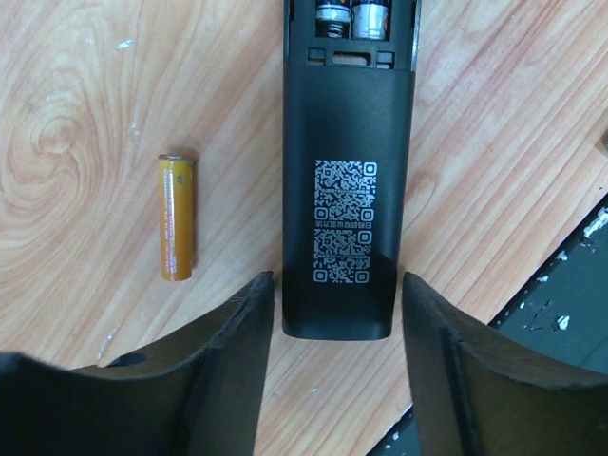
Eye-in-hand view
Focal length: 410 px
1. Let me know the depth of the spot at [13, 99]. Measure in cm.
14.0 centimetres
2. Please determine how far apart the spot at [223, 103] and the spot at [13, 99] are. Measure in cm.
6.7 centimetres
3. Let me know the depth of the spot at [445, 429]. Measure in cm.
8.1 centimetres
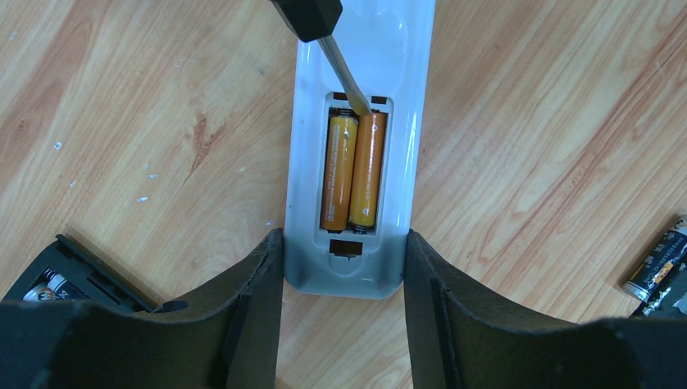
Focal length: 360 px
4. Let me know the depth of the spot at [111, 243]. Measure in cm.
15.3 centimetres
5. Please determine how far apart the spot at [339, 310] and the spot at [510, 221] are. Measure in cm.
8.5 centimetres
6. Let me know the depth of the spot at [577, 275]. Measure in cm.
15.7 centimetres
